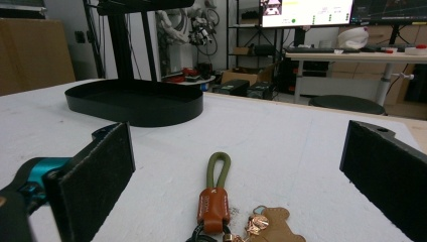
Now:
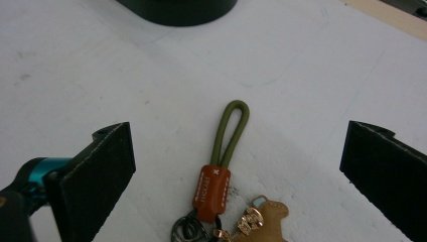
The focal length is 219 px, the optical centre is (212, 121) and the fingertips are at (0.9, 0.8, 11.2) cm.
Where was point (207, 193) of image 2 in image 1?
[209, 206]
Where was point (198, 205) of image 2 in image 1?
[203, 216]
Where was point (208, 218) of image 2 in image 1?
[216, 226]
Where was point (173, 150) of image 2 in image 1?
[170, 193]
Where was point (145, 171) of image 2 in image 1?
[145, 212]
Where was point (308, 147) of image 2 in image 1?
[286, 172]
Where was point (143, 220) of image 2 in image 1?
out of view
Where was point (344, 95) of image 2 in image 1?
[298, 141]
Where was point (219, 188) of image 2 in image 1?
[219, 200]
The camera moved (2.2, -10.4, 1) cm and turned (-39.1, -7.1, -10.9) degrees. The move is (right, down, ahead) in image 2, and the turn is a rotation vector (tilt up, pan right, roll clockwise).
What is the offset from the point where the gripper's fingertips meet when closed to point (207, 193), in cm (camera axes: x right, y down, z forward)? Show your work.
Match in image 1: (209, 206)
Lens distortion: small
Corrected for the turn = (209, 206) rotated by (39.1, 7.1, 10.9) degrees = (236, 52)
Shift in y = 52 - 193 = -141 px
Pixels from centre = 52 - 121 = -69 px
Depth = (focal length * move down - pixels from centre * move ahead) / shift = (219 * (-10.4) - (-69) * 1) / (-141) = (-2277.6 - (-69)) / (-141) = -2208.6 / (-141) = 15.7 cm
Right of the camera = (x - centre x) * depth / focal length = (207 - 212) * 15.7 / 219 = -0.4 cm
Down from the camera = (y - centre y) * depth / focal length = (193 - 121) * 15.7 / 219 = 5.2 cm
From the fingertips = (right, down, depth) - fingertips = (-0.4, 5.2, 15.7) - (0.9, 0.8, 11.2) = (-1.3, 4.4, 4.5) cm
Between the fingers? no
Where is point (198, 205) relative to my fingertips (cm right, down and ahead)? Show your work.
Match in image 1: (203, 216)
Lens distortion: small
Corrected for the turn = (203, 216) rotated by (39.1, 7.1, 10.9) degrees = (228, 60)
Shift in y = 60 - 205 = -145 px
Pixels from centre = 60 - 121 = -61 px
Depth = (focal length * move down - pixels from centre * move ahead) / shift = (219 * (-10.4) - (-61) * 1) / (-145) = (-2277.6 - (-61)) / (-145) = -2216.6 / (-145) = 15.3 cm
Right of the camera = (x - centre x) * depth / focal length = (198 - 212) * 15.3 / 219 = -1.0 cm
Down from the camera = (y - centre y) * depth / focal length = (205 - 121) * 15.3 / 219 = 5.9 cm
From the fingertips = (right, down, depth) - fingertips = (-1.0, 5.9, 15.3) - (0.9, 0.8, 11.2) = (-1.9, 5.1, 4.1) cm
Between the fingers? no
